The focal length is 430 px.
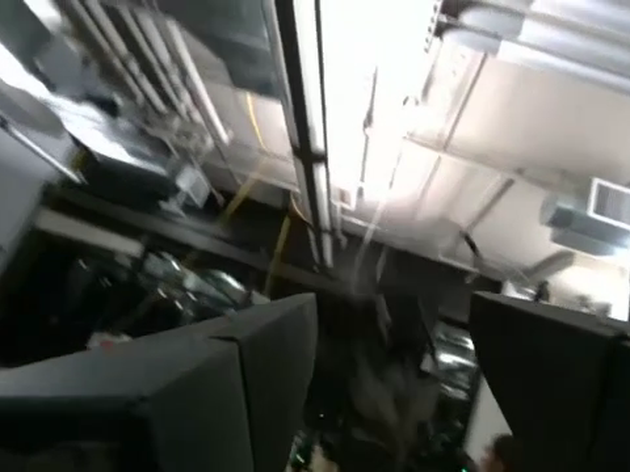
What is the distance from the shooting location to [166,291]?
4952 millimetres

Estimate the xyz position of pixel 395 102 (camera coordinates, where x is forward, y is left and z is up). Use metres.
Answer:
(2.732, -0.528, 0.865)

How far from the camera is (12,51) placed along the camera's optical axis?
316.1 centimetres

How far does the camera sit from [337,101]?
2.94 meters

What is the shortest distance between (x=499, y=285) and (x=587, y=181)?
2.29 metres

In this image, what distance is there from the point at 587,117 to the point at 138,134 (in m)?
3.95

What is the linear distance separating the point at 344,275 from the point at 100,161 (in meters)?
3.23

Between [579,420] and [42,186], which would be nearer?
[579,420]

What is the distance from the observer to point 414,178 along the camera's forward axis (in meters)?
3.54

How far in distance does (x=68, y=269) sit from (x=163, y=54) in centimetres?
292.2

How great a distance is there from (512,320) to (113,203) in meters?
5.82

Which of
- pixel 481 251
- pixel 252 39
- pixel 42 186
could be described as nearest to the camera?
pixel 252 39

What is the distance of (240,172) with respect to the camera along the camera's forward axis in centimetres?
486.5

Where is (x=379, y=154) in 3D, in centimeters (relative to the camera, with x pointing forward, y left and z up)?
(336.8, -52.3, 65.3)

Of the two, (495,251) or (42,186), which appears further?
(42,186)

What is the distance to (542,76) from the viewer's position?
214.7 centimetres

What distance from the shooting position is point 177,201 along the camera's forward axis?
5.25 metres

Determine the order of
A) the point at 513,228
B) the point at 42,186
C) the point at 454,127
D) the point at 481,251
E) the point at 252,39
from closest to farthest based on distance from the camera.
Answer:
1. the point at 252,39
2. the point at 454,127
3. the point at 513,228
4. the point at 481,251
5. the point at 42,186

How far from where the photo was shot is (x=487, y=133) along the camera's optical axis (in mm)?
2709

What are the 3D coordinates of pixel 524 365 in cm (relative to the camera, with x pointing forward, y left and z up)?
(8.0, -4.1, -2.6)

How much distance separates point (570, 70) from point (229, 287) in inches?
165.55

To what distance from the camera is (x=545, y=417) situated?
0.07 m

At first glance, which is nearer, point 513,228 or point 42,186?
point 513,228
